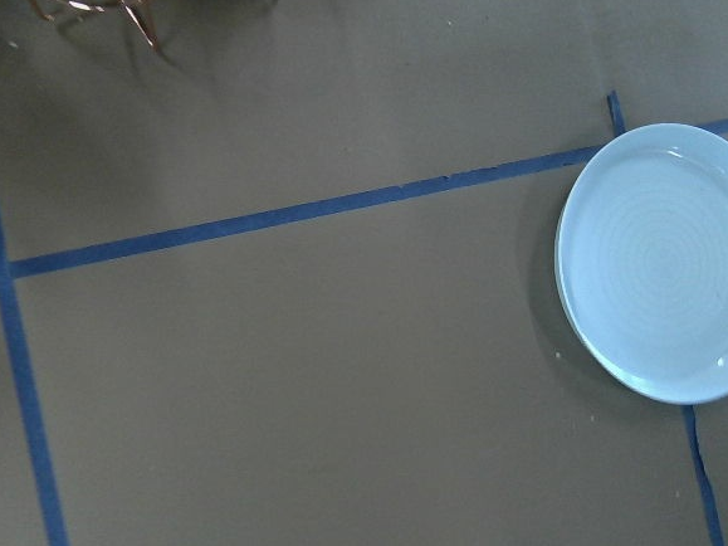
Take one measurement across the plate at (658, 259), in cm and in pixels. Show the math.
Actual size ≈ 18.4 cm
Edge pixels: (657, 125), (657, 399)
Apparent size = 399 − 125 = 274 px
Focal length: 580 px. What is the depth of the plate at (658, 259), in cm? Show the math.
Distance from the camera = focal length × actual size / apparent size = 580 × 18.4 / 274 = 38.9 cm
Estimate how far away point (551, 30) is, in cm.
39.7
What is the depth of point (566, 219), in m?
0.38
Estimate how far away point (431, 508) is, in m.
0.36
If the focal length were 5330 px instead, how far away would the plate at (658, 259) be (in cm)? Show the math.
Distance from the camera = focal length × actual size / apparent size = 5330 × 18.4 / 274 = 357.9 cm
